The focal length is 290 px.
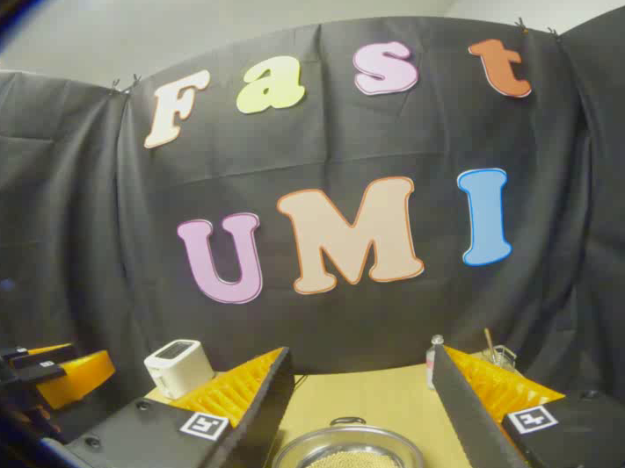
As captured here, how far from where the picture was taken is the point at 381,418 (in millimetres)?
542

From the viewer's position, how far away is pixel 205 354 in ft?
2.842

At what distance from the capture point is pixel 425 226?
0.706m

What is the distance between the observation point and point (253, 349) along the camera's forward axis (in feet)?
2.742

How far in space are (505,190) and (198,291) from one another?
1.001 metres

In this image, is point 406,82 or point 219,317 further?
point 219,317

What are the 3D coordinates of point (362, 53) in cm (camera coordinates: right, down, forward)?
(12.6, -64.0, 69.7)

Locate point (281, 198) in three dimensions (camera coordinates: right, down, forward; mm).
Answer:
(-86, -109, 767)

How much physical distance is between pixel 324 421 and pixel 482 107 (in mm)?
1085

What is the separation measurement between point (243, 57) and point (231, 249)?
730mm

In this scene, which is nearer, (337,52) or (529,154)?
(529,154)

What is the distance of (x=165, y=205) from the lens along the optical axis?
84.1cm

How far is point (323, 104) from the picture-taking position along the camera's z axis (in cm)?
72.9

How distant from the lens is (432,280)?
0.719 m

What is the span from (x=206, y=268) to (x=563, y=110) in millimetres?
1308

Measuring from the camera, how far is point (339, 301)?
0.770m
